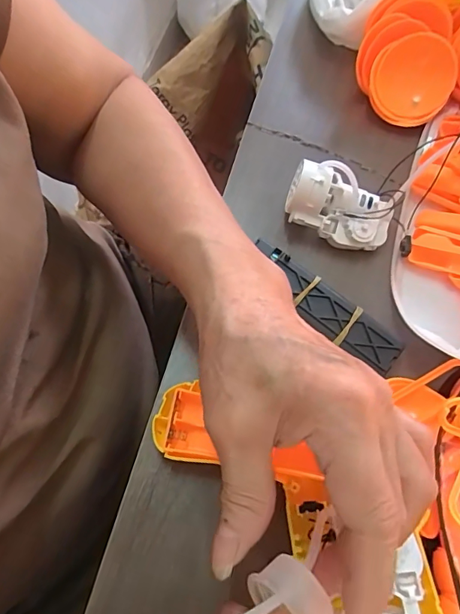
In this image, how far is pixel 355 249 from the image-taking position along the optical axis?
0.31 metres

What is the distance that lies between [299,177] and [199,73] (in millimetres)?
409

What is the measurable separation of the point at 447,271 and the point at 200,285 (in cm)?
18.3

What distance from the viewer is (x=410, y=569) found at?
0.654 feet

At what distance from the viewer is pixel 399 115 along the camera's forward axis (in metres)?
0.35

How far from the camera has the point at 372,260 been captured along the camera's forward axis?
0.996 feet

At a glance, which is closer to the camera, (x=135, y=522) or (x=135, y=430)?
(x=135, y=522)

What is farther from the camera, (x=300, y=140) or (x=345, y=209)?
(x=300, y=140)

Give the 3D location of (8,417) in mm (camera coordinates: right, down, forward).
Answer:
(-115, 57, 223)

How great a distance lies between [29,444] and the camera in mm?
236

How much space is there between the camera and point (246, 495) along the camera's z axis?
0.16 metres

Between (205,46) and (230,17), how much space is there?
0.05 metres

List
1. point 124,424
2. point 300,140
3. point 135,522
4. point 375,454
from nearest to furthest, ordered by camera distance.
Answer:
point 375,454 → point 135,522 → point 124,424 → point 300,140

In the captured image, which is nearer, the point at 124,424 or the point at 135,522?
the point at 135,522

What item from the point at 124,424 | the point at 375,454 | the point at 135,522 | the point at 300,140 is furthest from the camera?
the point at 300,140

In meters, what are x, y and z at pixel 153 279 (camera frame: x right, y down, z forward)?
(-0.065, -0.021, 0.365)

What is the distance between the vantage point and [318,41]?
39.8 centimetres

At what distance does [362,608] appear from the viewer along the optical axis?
141 millimetres

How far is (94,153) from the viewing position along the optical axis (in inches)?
10.14

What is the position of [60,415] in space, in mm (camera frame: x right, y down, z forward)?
(-100, 64, 255)

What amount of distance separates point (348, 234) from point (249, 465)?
0.604ft

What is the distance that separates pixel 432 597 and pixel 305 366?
137 mm

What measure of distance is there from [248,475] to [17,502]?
149 millimetres
